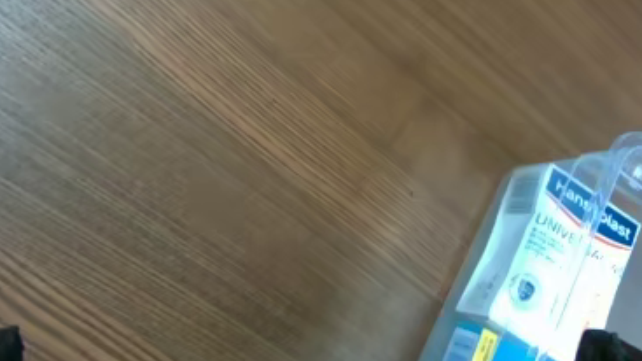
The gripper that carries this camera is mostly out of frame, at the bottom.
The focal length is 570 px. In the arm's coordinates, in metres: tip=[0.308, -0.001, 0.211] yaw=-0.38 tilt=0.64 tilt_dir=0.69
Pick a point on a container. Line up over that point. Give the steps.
Container: at (618, 246)
Spot straight below the gripper: (159, 258)
Offset right in the picture ≈ 0.276 m
Offset up in the picture ≈ 0.006 m
Picture right, in the arm's axes = (cos(yaw), sin(yaw)) = (cos(-0.38), sin(-0.38)) = (0.929, -0.371)
Picture up, in the arm's axes = (-sin(yaw), cos(yaw)) = (0.371, 0.929)
Move = offset right · picture right + offset up · picture up = 0.276 · (0.929, -0.371) + 0.006 · (0.371, 0.929) = (0.259, -0.097) m
Target = tip + move = (0.308, -0.001) + (0.259, -0.097) = (0.567, -0.098) m
Length of the move = √(0.259² + (-0.097)²) = 0.277 m
Already lined up (within 0.02 m)? 0.277 ≥ 0.02, so no
